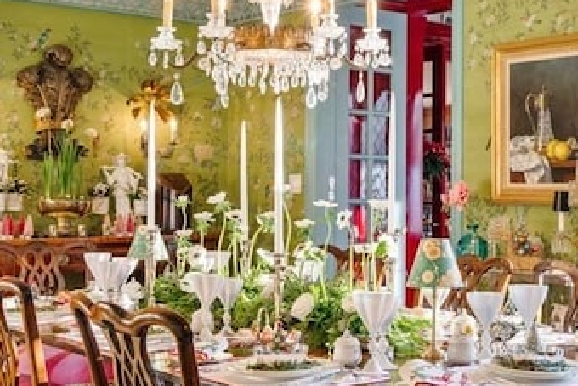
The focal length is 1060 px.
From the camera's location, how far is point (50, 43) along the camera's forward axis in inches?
256

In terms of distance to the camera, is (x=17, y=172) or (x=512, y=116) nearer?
(x=512, y=116)

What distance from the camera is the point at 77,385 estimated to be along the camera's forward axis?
12.8ft

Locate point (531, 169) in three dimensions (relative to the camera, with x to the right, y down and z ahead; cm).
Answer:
(115, -12, 498)

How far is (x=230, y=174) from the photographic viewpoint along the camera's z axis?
7155mm

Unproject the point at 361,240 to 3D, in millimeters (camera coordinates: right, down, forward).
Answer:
(272, 179, 3985)

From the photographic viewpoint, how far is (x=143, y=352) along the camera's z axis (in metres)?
2.12

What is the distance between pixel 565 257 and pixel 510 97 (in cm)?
85

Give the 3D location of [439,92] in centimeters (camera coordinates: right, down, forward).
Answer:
(115, -76, 805)

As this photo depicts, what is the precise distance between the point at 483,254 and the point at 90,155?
2715 mm

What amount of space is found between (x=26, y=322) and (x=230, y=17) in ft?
15.5

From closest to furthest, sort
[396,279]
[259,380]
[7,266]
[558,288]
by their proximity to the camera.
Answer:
1. [259,380]
2. [396,279]
3. [558,288]
4. [7,266]

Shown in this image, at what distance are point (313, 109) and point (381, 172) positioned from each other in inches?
24.9

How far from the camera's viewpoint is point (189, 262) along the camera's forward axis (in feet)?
11.1

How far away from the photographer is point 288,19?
668cm

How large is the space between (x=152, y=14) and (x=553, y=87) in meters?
2.96

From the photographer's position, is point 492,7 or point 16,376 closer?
point 16,376

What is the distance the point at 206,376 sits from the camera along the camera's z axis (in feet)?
8.10

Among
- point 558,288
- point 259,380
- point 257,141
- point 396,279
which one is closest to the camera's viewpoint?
point 259,380

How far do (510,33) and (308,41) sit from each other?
1960mm

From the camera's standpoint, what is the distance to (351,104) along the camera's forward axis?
657 cm

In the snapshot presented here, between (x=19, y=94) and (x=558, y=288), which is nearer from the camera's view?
(x=558, y=288)

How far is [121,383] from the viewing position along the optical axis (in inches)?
89.5
